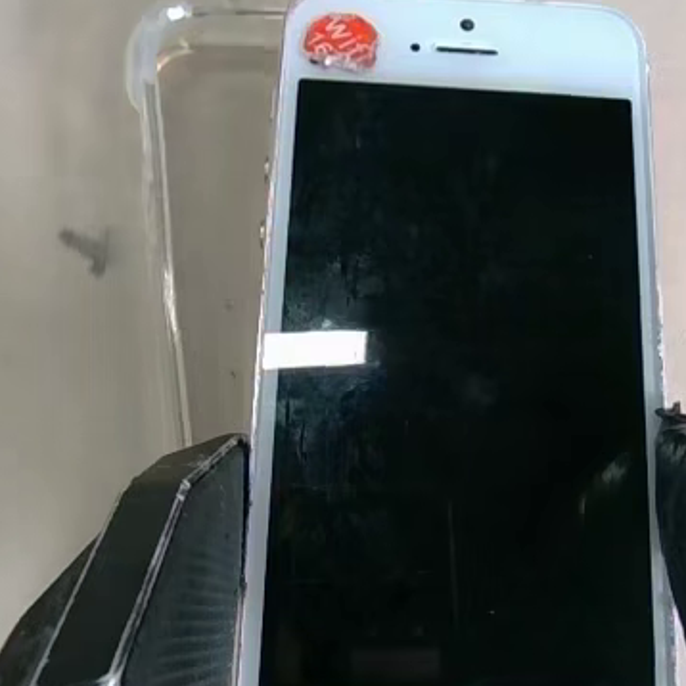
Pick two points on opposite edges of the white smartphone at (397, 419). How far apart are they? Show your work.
True size ≈ 5.4 cm
Opposite edges: (253, 419), (658, 419)
Size in pixels = 658 - 253 = 405 px
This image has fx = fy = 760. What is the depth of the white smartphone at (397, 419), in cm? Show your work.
Depth = focal length × true size / size in pixels = 760 × 5.4 / 405 = 10.1 cm
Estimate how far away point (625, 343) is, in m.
0.105
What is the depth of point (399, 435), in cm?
9.9
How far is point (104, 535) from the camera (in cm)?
7.3
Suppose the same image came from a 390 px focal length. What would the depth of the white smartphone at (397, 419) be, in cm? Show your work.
Depth = focal length × true size / size in pixels = 390 × 5.4 / 405 = 5.2 cm
